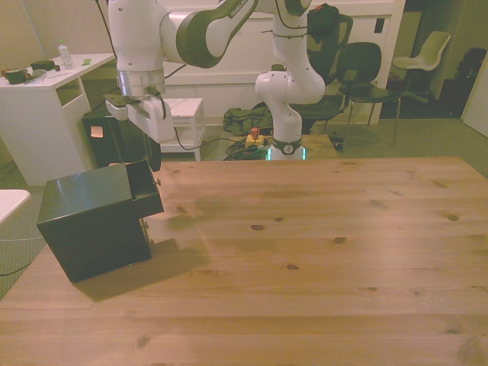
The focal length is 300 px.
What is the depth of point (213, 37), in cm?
53.6
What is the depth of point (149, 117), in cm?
55.9
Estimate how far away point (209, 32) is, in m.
0.529
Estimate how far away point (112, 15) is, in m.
0.509
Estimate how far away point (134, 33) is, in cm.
51.6
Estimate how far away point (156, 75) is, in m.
0.566
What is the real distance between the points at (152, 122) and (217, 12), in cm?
23.7
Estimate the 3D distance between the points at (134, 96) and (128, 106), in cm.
11.5
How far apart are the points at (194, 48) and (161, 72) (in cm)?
8.7
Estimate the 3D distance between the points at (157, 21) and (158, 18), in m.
0.018
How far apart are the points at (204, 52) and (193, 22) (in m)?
0.052
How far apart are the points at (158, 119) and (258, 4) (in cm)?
51.6
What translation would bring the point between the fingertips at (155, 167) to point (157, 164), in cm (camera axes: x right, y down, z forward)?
0.9, -0.6, -1.1
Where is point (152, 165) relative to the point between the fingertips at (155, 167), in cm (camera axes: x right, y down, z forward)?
-0.2, -0.3, -1.7
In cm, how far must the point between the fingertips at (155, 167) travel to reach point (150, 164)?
1.7
